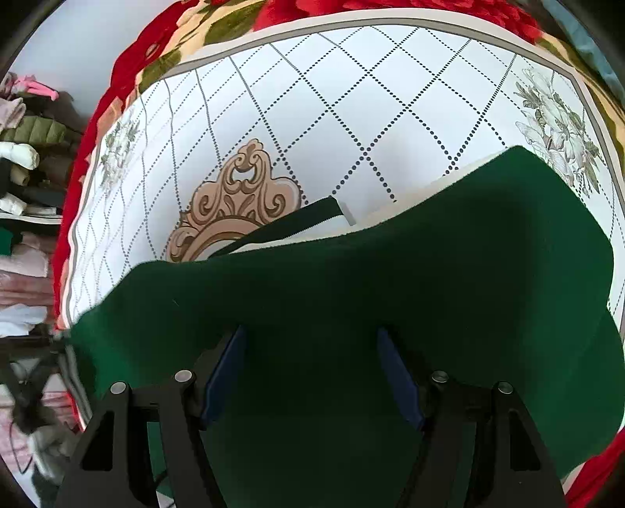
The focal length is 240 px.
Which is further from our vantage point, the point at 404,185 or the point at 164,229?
the point at 164,229

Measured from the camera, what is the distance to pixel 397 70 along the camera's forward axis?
0.544ft

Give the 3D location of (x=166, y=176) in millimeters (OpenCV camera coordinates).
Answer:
(-179, -101, 234)

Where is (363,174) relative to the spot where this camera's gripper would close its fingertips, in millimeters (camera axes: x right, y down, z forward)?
(35, -101, 40)

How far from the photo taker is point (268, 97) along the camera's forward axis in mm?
200

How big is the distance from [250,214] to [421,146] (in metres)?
0.149

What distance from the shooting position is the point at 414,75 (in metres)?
0.161

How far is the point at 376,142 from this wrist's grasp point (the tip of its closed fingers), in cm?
14.3

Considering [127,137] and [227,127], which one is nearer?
[227,127]

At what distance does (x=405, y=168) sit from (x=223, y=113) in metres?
0.201

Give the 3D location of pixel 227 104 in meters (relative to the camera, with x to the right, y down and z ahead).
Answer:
(-0.100, -0.175, 0.215)

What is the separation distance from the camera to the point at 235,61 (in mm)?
232

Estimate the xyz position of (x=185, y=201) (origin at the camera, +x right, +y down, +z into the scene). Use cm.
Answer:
(-13.6, -6.1, 21.8)

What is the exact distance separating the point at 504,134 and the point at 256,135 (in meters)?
0.228

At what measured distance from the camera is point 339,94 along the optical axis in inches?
7.10

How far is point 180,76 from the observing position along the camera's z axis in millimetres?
271

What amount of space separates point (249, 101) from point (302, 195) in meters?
0.135

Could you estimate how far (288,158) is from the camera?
0.187 meters

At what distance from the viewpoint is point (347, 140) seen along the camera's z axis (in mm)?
174

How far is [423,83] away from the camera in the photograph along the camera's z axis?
159 mm

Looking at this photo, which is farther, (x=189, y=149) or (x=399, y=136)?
(x=189, y=149)

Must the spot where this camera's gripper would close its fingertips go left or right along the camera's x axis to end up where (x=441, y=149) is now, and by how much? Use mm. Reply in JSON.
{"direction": "right", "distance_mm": 96}

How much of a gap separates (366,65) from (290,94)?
83 millimetres

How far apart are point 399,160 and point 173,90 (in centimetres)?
37.9
